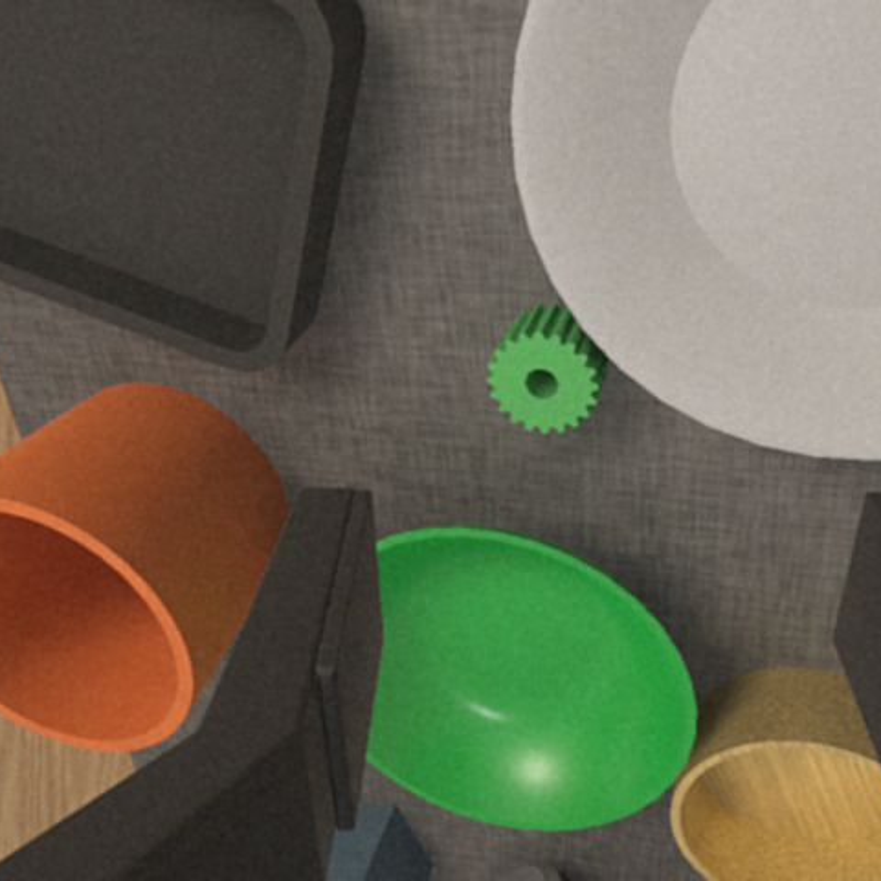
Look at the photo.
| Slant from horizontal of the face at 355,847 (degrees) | 90 |
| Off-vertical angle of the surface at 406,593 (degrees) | 60 |
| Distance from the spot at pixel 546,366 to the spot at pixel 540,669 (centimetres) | 12.8 |
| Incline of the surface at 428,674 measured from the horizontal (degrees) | 29 |
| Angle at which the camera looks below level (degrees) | 54 |
